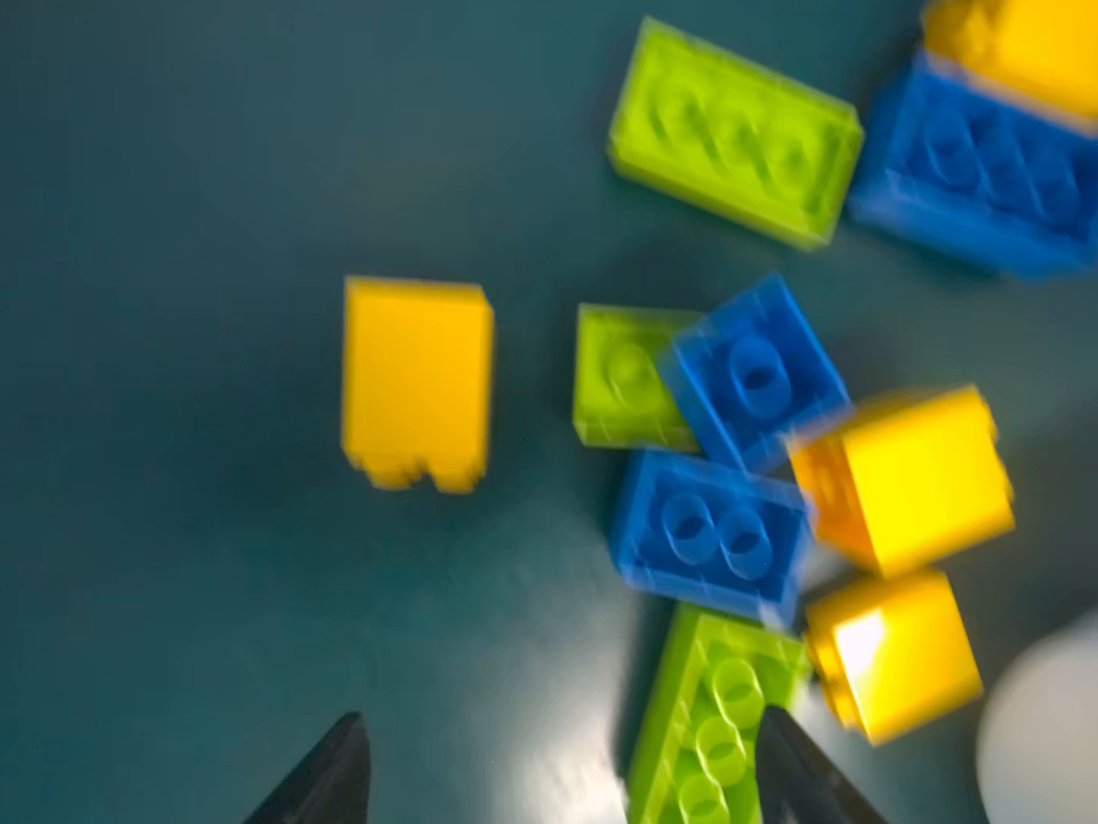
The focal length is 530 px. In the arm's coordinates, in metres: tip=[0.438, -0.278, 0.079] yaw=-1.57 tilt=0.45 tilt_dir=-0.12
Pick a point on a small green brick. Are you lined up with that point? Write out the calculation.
Small green brick: pixel (626, 412)
Where the gripper would land: (544, 596)
Gap right in the picture ~ 0.023 m
Gap up in the picture ~ 0.052 m
Picture right, in the arm's axes = (cos(yaw), sin(yaw)) = (cos(-1.57), sin(-1.57)) = (0.001, -1.000)
Picture up, in the arm's axes = (-sin(yaw), cos(yaw)) = (1.000, 0.001)
Move = gap right * picture right + gap up * picture up = 0.023 * (0.001, -1.000) + 0.052 * (1.000, 0.001) = (0.052, -0.023) m
Target = tip + move = (0.438, -0.278) + (0.052, -0.023) = (0.490, -0.301) m
Distance to move = sqrt(0.052**2 + (-0.023)**2) = 0.057 m
Lined up (within 0.02 m)? 0.057 >= 0.02, so no
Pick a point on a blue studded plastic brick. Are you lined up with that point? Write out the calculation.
Blue studded plastic brick: pixel (987, 183)
Where the gripper would land: (544, 596)
Gap right in the picture ~ 0.119 m
Gap up in the picture ~ 0.111 m
Picture right, in the arm's axes = (cos(yaw), sin(yaw)) = (cos(-1.57), sin(-1.57)) = (0.001, -1.000)
Picture up, in the arm's axes = (-sin(yaw), cos(yaw)) = (1.000, 0.001)
Move = gap right * picture right + gap up * picture up = 0.119 * (0.001, -1.000) + 0.111 * (1.000, 0.001) = (0.111, -0.119) m
Target = tip + move = (0.438, -0.278) + (0.111, -0.119) = (0.549, -0.397) m
Distance to move = sqrt(0.111**2 + (-0.119)**2) = 0.163 m
Lined up (within 0.02 m)? 0.163 >= 0.02, so no
